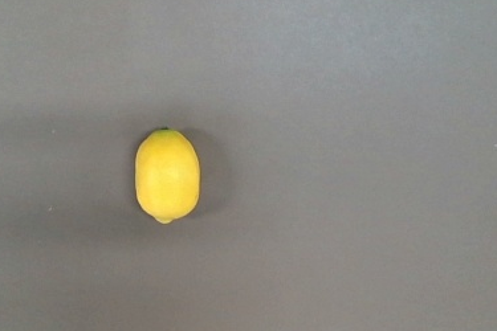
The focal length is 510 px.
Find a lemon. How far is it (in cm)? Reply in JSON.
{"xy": [167, 160], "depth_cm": 47.5}
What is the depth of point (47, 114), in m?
0.52
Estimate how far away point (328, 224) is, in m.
0.54
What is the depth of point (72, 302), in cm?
57.3
